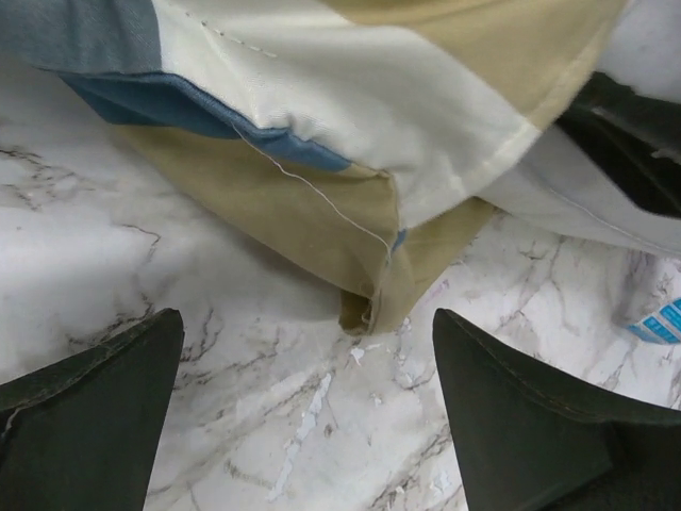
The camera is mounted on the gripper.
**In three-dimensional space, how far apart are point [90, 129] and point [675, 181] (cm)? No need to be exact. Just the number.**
20

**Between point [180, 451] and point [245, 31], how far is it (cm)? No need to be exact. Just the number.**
15

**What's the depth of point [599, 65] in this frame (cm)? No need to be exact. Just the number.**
14

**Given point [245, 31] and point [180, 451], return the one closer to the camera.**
point [245, 31]

